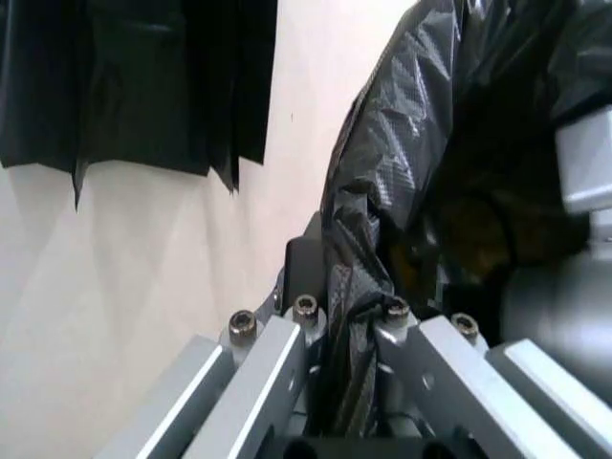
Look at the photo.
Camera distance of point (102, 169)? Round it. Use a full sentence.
The photo places point (102, 169) at a depth of 0.37 m.
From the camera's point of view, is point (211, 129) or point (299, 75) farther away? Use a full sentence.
Given point (299, 75) and point (211, 129), the farther one from the lens is point (299, 75).
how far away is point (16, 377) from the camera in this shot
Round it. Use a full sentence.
In this image, the depth of point (16, 377) is roughly 0.38 m.
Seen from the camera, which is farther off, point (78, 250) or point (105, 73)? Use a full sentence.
Of the two, point (78, 250) and point (105, 73), the farther is point (78, 250).
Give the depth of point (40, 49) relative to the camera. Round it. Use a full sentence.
Point (40, 49) has a depth from the camera of 0.28 m.
